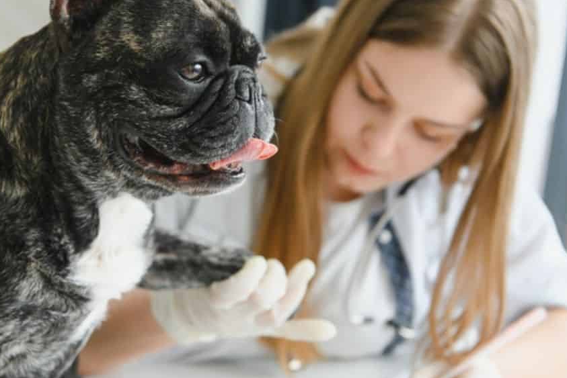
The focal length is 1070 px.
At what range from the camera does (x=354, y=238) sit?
1.48 metres

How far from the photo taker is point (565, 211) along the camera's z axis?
2.82 metres

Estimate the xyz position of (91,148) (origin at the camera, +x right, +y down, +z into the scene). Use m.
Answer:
(-0.15, -0.03, 0.81)

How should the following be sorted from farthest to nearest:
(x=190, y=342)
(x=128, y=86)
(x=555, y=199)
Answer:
(x=555, y=199), (x=190, y=342), (x=128, y=86)

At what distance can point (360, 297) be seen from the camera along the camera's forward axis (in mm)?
1433

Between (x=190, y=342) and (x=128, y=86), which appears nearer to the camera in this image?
(x=128, y=86)

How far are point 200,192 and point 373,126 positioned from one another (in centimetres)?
55

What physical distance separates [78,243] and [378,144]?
0.55 metres

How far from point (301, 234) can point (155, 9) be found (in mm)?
615

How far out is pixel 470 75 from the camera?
1314mm

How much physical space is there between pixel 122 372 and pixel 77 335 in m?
0.36

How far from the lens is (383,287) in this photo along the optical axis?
1.48m

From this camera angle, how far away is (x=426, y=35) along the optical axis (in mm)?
1311

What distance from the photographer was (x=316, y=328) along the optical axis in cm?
102

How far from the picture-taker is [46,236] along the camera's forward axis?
836 millimetres

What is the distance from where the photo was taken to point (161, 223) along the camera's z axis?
4.56 ft

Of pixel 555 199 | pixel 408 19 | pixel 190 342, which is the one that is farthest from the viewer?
pixel 555 199

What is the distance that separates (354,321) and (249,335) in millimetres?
360

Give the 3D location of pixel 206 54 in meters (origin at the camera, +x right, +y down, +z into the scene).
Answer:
(-0.06, -0.10, 0.80)

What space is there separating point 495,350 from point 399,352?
0.54 ft

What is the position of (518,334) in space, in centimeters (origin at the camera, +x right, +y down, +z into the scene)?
(29, 18, 135)

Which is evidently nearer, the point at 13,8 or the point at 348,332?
the point at 348,332

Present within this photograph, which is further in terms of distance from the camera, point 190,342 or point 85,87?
point 190,342
